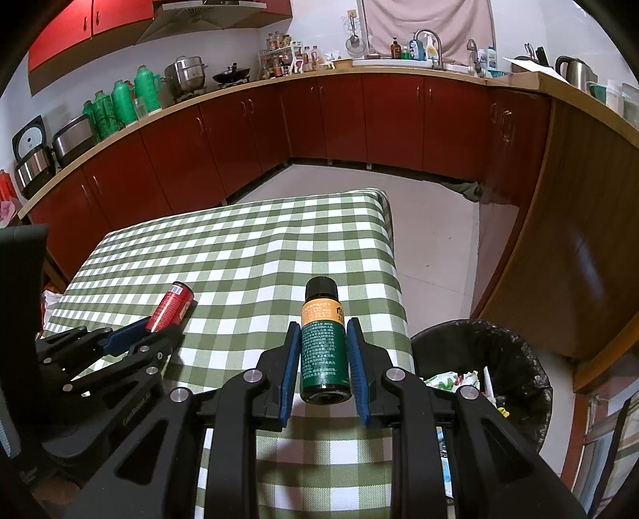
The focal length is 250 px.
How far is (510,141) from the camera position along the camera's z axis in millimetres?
507

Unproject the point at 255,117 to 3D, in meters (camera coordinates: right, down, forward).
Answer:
(-0.466, -1.042, 1.405)

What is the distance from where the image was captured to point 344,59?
1.44 metres

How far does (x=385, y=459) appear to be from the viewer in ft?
0.33

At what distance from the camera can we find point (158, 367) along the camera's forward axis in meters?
0.12

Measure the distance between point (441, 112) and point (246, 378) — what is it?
1.59m

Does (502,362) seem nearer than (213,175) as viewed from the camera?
Yes

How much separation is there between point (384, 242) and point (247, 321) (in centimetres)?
14.6

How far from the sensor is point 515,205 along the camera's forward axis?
1.443 feet

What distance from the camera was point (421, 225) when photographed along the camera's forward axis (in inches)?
45.91

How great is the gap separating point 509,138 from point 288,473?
888 mm

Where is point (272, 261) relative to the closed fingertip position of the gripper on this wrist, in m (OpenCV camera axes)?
(-0.046, -0.043, 0.085)

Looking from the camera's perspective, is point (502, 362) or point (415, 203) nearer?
point (502, 362)

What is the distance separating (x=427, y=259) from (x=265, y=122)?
1.42m

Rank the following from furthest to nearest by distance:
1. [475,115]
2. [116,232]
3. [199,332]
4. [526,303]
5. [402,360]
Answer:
1. [475,115]
2. [526,303]
3. [116,232]
4. [199,332]
5. [402,360]

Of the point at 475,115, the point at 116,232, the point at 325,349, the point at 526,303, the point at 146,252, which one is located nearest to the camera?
the point at 325,349

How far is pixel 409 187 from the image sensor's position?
144.7cm

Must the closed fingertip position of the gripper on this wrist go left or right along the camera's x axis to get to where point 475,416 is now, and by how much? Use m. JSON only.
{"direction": "right", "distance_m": 0.043}

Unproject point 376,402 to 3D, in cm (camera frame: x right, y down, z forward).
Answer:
(1.6, 4.1, 6.7)

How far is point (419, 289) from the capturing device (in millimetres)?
893

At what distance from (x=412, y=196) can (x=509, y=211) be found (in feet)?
3.04

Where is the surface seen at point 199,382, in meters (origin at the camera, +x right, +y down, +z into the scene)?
(-0.086, 0.078, 0.141)

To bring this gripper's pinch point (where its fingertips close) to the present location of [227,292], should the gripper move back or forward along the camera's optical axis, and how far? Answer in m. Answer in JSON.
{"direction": "forward", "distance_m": 0.071}

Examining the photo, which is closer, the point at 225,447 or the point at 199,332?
the point at 225,447

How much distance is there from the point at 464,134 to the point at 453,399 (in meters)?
1.59

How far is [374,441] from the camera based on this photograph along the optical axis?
108 mm

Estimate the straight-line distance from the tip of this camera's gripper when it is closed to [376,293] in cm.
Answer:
6.9
